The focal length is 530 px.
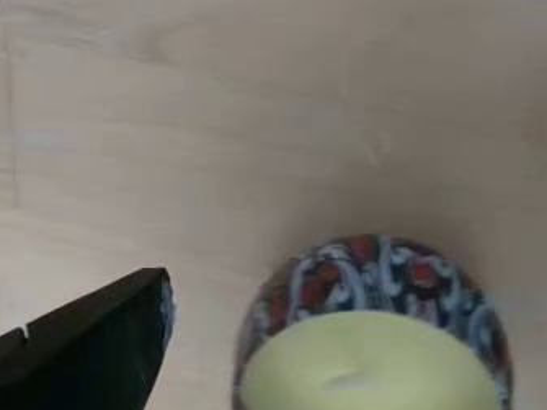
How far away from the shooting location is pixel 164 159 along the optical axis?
0.14 m

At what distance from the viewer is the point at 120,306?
0.09 metres

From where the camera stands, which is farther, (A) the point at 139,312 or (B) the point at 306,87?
(B) the point at 306,87

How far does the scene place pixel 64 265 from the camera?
16.0cm

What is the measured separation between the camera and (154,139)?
0.446 feet

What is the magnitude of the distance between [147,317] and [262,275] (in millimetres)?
55

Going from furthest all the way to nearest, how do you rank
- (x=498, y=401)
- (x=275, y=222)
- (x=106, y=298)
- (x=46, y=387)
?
1. (x=275, y=222)
2. (x=498, y=401)
3. (x=106, y=298)
4. (x=46, y=387)

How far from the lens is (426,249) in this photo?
128 millimetres

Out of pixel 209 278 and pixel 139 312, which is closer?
pixel 139 312

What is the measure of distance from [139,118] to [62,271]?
0.186 ft

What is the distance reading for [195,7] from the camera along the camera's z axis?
0.393ft

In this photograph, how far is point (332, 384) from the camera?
0.11 m

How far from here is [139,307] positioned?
9.2 centimetres

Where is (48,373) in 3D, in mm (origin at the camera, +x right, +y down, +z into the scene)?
(-28, 21, 68)

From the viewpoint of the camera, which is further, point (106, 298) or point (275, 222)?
point (275, 222)

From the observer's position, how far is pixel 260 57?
121 mm

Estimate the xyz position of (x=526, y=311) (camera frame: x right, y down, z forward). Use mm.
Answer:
(66, 28, 134)

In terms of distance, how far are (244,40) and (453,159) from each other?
5.6 centimetres

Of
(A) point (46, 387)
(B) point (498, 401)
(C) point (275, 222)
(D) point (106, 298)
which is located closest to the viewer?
(A) point (46, 387)

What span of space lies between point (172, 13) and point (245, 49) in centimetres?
1.9

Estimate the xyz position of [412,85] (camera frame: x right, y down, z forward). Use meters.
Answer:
(0.031, -0.027, 0.116)

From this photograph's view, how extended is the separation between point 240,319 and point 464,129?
8.2 centimetres
